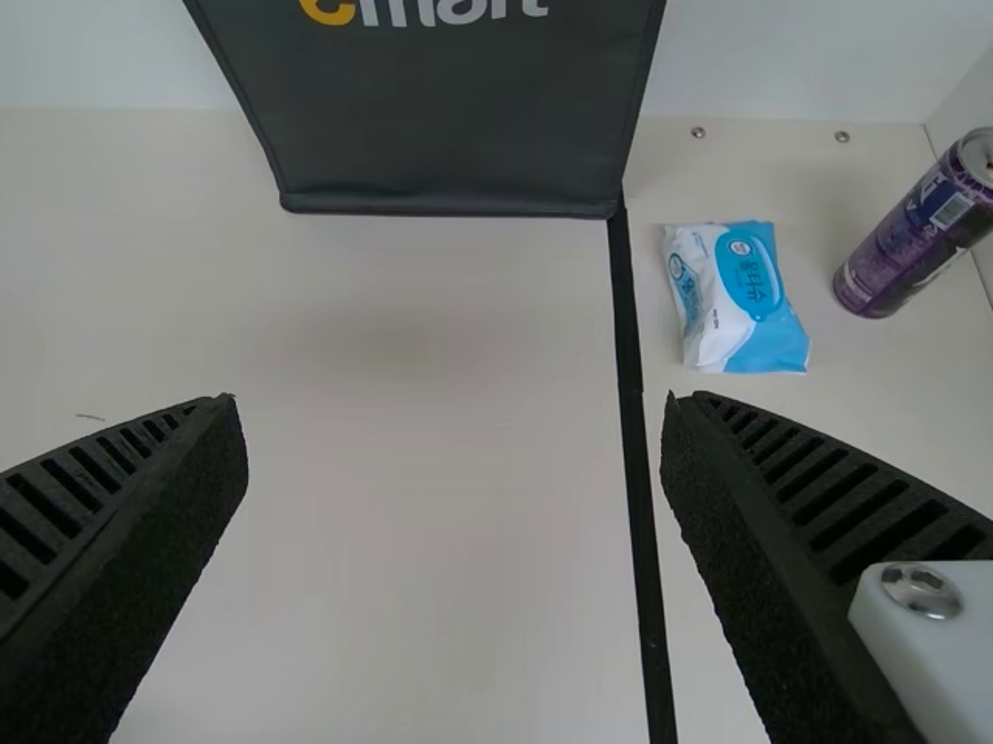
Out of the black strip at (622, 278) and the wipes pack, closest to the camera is the wipes pack.
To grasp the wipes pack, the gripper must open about 8 centimeters.
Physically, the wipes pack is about 12 centimeters in length.
